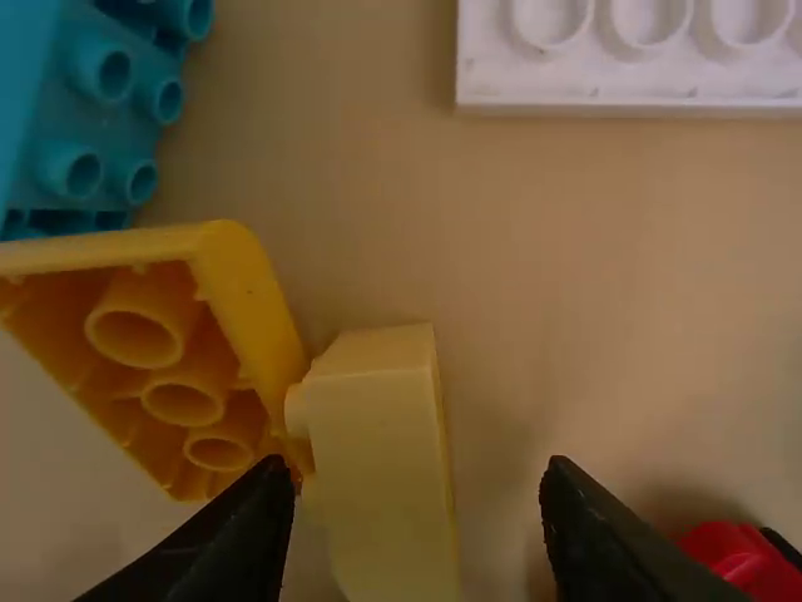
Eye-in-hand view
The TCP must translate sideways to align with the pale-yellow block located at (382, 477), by 0.2 inches to the left.
